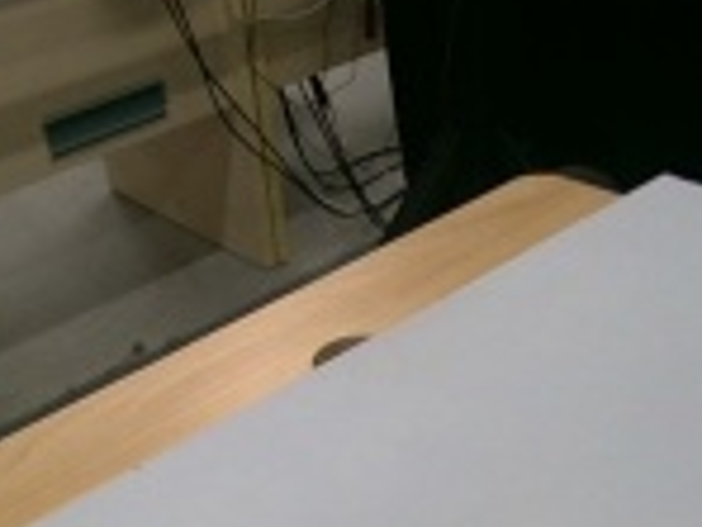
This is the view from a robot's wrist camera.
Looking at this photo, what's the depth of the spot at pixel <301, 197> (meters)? around 2.043 m
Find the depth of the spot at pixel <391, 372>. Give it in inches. around 20.2 in
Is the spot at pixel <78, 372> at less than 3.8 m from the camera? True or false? true
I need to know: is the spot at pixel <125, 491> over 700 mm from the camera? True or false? false
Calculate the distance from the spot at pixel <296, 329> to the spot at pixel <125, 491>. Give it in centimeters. around 17.2 cm
